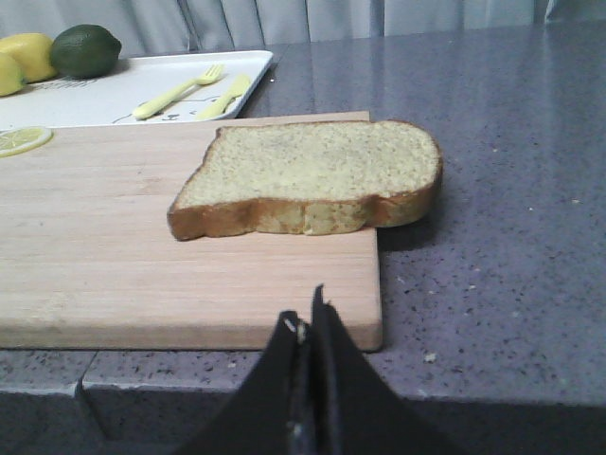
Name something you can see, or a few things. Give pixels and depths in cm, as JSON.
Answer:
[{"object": "bread", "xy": [312, 174], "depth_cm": 25.6}]

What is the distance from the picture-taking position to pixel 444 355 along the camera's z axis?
18.5 cm

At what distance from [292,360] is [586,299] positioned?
17.2 cm

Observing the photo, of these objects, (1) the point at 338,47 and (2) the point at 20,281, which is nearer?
(2) the point at 20,281

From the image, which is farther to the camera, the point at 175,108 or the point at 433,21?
the point at 433,21

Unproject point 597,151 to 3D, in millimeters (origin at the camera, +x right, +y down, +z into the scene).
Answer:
(203, -44, 320)

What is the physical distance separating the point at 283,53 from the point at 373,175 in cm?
46.3

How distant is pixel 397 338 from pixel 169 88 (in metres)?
0.444

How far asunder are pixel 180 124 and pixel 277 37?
1.227ft

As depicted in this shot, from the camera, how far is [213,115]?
430 mm

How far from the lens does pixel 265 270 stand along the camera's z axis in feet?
0.710

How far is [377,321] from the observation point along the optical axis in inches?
7.28

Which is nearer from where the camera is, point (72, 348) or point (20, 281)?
point (72, 348)

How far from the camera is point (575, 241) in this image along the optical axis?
23.9cm

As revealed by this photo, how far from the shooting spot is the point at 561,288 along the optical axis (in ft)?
0.693

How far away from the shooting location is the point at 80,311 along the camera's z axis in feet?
0.671

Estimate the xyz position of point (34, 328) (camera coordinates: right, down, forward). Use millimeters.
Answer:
(-114, 48, 203)

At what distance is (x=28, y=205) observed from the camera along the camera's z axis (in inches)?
11.61
